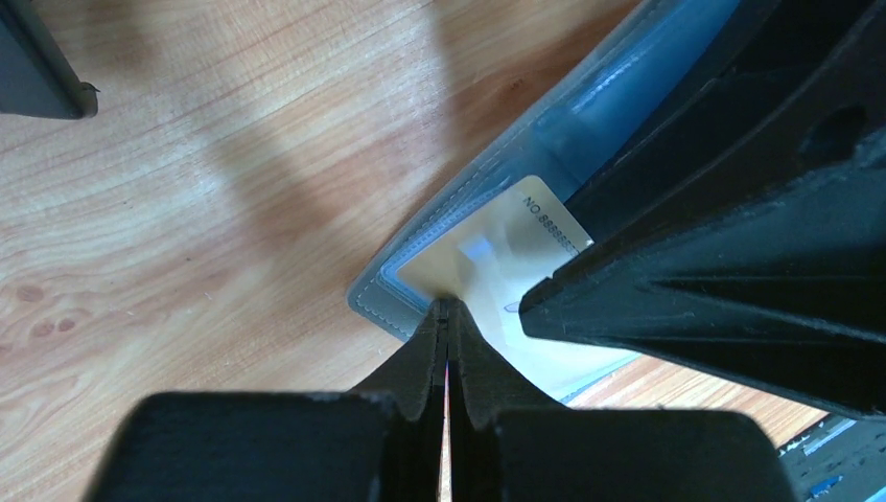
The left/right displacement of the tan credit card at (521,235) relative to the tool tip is 22 millimetres to the right.
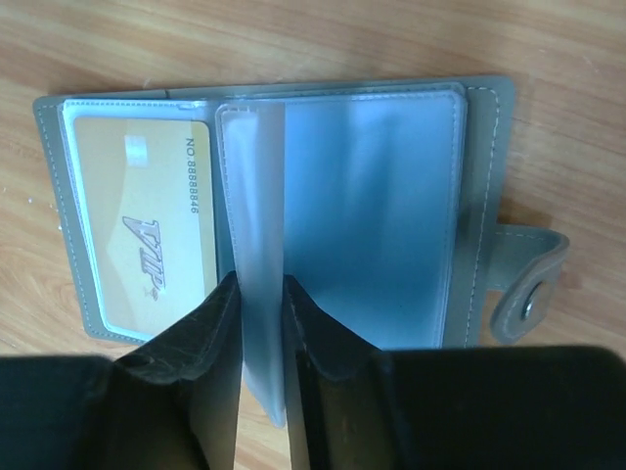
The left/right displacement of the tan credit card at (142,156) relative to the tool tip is 36 millimetres to the left.
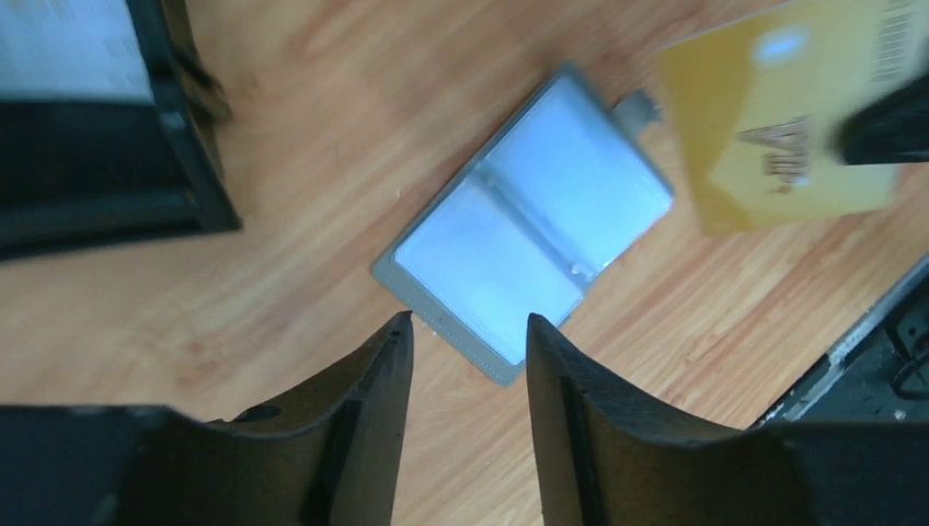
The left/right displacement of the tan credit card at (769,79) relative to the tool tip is 74 millimetres to the right.
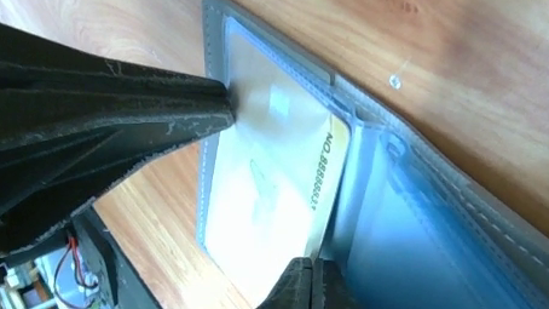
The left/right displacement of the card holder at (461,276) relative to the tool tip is 36 millimetres to the right.
